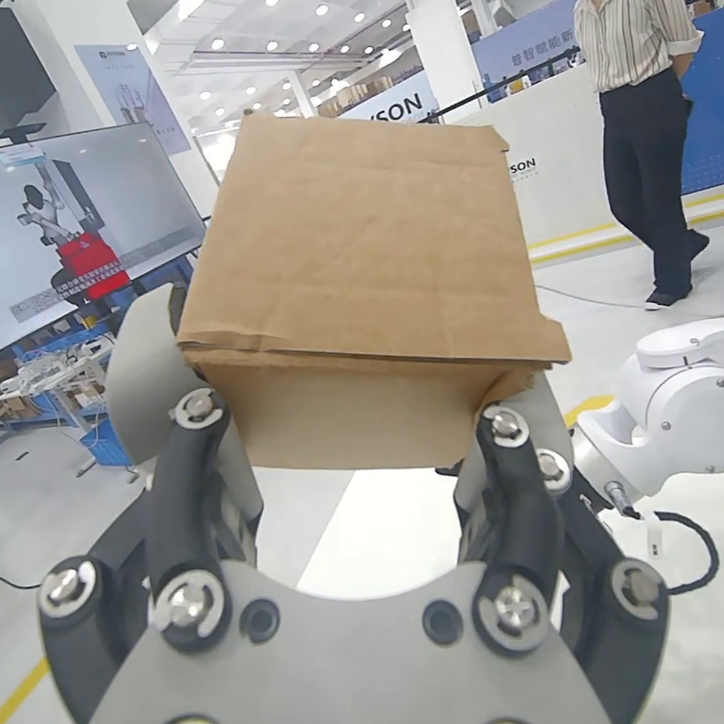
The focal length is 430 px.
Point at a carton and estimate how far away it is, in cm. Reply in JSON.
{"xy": [362, 243], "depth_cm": 10.1}
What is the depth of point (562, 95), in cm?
245.5
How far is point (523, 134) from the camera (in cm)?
264.3
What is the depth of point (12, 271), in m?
1.816
